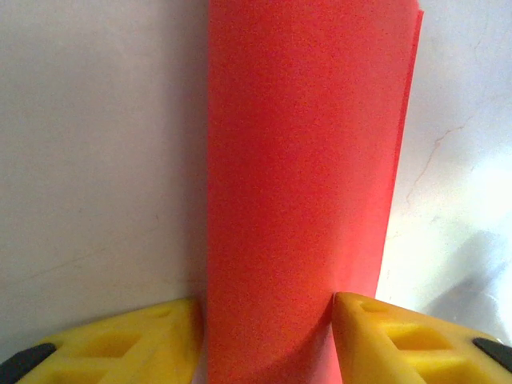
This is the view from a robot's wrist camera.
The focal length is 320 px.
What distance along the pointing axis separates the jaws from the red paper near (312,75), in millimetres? 16
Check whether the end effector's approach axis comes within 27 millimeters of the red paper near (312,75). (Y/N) N
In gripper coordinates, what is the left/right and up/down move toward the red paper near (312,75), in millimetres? 13 to the right and 64 up
